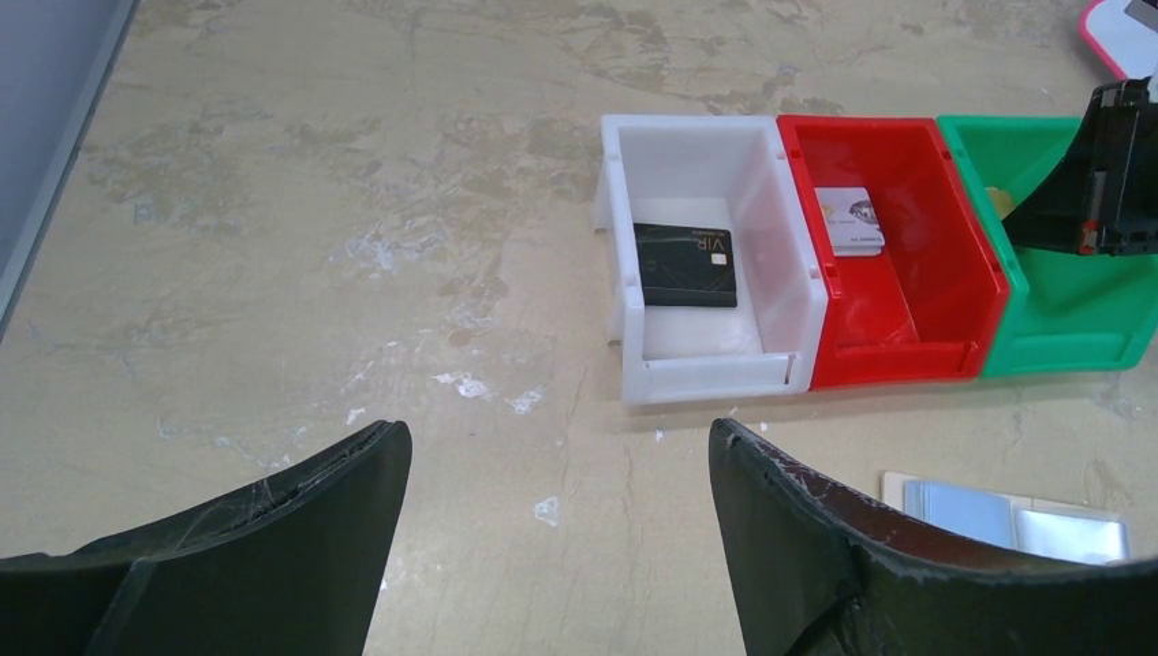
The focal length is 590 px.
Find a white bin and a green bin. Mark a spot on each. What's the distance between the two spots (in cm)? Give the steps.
White bin: pixel (697, 171), depth ≈ 42.0 cm
Green bin: pixel (1079, 320), depth ≈ 42.2 cm
Offset across the image ≈ 29.9 cm
Depth offset = 42.2 - 42.0 = 0.2 cm
Distance = √(offset across the image² + depth offset²) = √(29.9² + 0.2²) = 29.9 cm
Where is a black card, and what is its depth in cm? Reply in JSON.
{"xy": [686, 253], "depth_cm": 42.8}
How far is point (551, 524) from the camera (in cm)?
34.9
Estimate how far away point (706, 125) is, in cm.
38.4
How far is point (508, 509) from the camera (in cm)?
35.0
